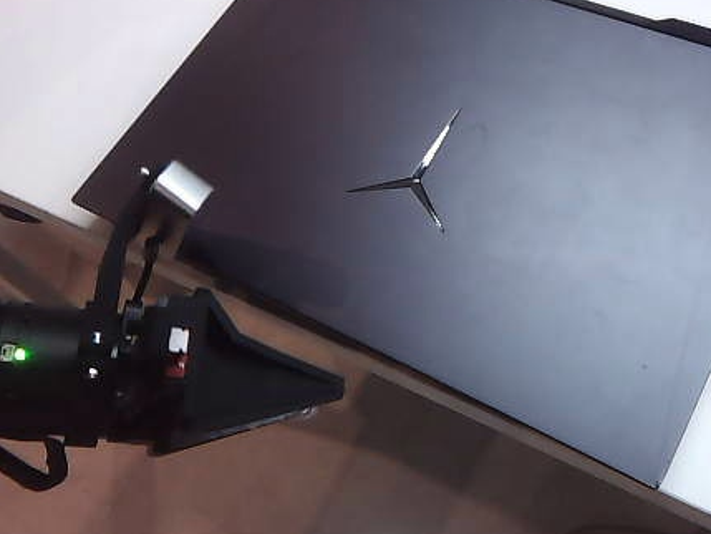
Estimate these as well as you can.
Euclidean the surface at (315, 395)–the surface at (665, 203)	205 mm.
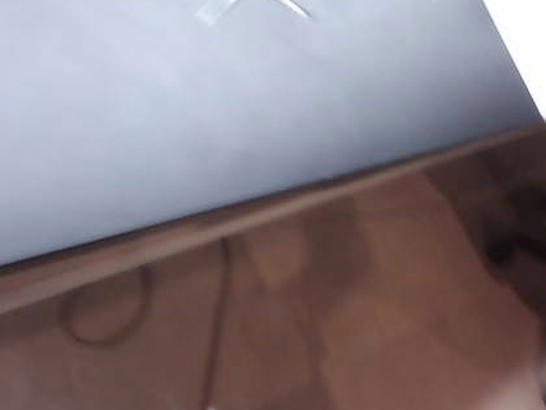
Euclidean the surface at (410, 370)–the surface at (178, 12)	1156 mm.
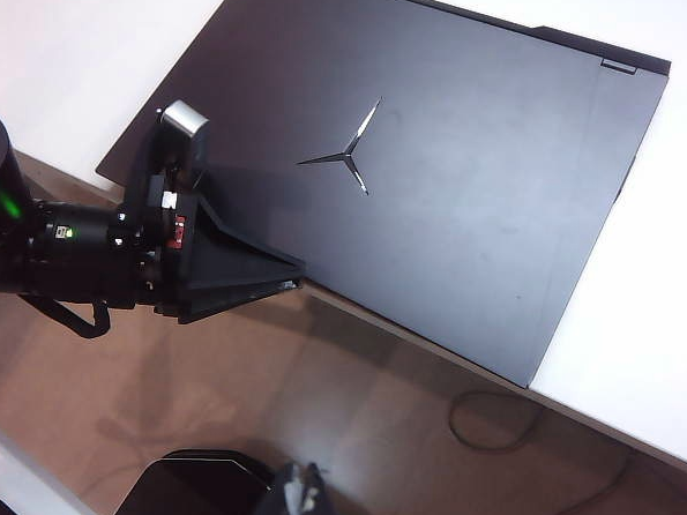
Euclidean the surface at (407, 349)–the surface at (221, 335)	420 mm.
